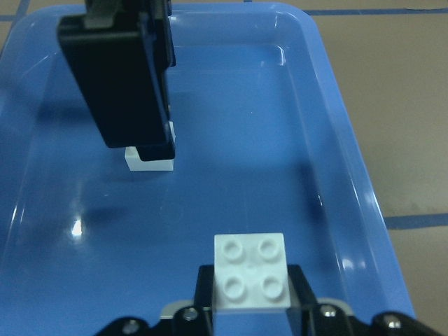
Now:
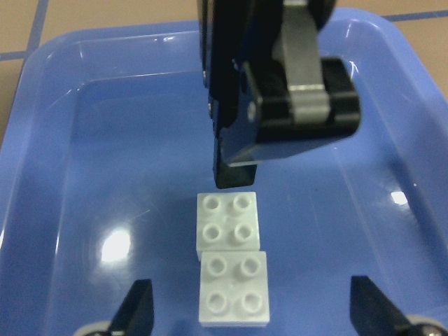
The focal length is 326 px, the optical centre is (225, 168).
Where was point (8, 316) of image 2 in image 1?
out of view
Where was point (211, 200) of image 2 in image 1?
moved
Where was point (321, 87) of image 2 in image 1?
moved
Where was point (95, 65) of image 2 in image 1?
hidden
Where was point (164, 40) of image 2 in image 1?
hidden
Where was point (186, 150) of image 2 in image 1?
hidden
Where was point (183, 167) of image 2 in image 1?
hidden
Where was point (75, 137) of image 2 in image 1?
[48, 90]
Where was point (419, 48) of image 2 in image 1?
[341, 41]
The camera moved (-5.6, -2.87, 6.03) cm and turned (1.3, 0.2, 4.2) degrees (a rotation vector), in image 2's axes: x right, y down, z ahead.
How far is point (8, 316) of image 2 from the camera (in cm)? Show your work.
In image 1: out of view, so can't triangulate
Depth ~ 14.5 cm
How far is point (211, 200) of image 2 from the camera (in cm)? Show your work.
In image 1: it moved, so can't triangulate
Depth ~ 17.2 cm
